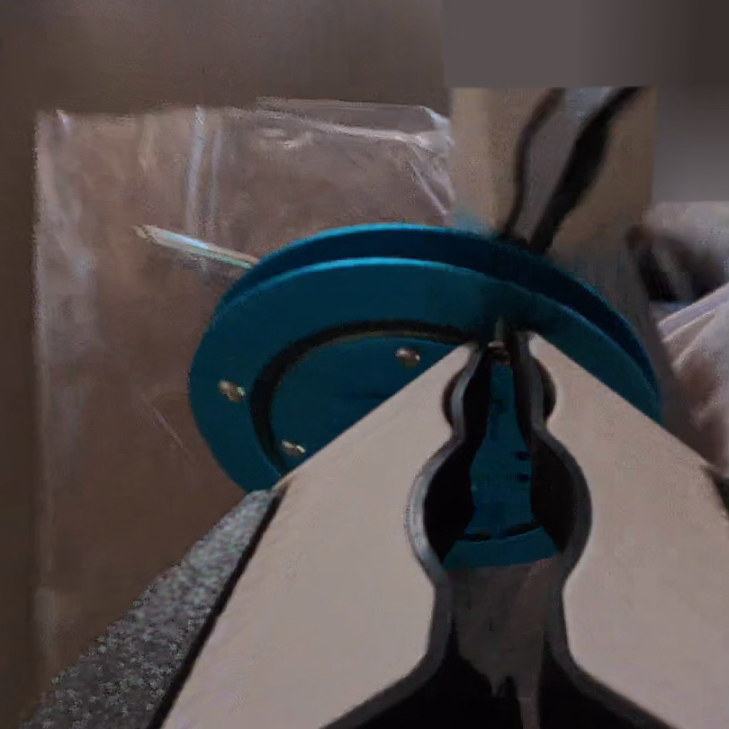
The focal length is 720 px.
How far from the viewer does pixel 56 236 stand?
11.81 inches

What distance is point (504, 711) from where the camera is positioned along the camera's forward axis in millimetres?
203

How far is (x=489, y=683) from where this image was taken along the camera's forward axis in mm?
209

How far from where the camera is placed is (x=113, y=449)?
0.252 meters

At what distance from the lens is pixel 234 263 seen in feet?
0.969

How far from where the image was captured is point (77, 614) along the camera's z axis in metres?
0.223

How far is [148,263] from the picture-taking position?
0.295m

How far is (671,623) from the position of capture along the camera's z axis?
0.069m
